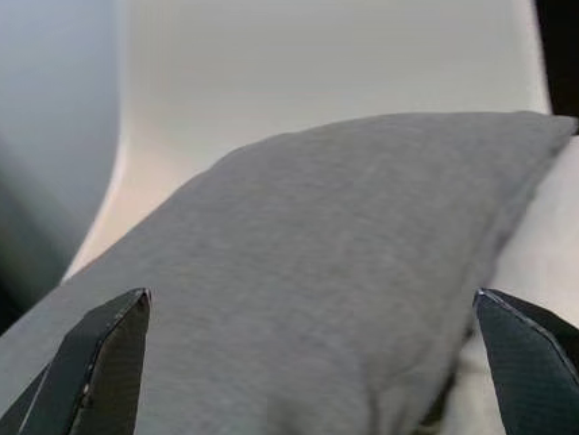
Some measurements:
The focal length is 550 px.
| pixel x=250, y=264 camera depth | 26 centimetres |
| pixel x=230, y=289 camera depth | 25 centimetres |
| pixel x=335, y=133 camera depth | 35 centimetres |
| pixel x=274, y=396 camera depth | 21 centimetres |
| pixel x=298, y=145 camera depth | 35 centimetres |
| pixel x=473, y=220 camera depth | 26 centimetres |
